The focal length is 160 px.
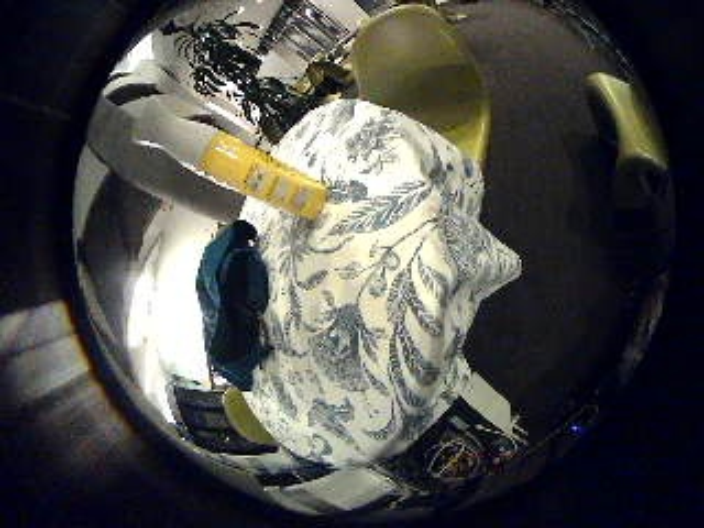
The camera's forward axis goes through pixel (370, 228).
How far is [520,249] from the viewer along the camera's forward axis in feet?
2.212

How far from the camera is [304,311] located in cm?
16.8

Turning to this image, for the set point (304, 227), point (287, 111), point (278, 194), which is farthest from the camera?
point (287, 111)

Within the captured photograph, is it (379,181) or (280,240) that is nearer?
(379,181)

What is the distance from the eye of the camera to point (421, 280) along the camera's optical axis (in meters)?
0.106

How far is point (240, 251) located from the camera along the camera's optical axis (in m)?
0.211

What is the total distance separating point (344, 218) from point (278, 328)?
0.646 ft

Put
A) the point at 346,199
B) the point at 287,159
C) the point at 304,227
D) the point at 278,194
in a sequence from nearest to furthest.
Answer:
the point at 278,194
the point at 346,199
the point at 304,227
the point at 287,159

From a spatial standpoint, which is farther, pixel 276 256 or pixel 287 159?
pixel 287 159

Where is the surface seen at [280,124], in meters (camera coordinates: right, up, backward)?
(-1.012, 1.019, -1.438)

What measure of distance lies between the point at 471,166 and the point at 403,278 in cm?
36.9

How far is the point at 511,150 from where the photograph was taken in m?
0.820

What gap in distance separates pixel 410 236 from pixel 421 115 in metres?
0.589

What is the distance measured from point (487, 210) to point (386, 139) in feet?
2.998

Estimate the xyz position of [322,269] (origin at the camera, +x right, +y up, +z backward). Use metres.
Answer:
(-0.058, -0.053, -0.169)

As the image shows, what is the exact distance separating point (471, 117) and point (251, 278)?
0.707 meters

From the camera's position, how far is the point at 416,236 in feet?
0.388

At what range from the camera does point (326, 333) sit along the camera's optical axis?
0.456 ft

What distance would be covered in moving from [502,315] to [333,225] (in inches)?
37.22

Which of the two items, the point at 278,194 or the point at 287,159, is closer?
the point at 278,194

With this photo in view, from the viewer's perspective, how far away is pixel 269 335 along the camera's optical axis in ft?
0.670

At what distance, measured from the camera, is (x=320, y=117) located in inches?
13.35

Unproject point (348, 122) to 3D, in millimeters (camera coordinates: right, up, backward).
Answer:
(-44, 158, -240)
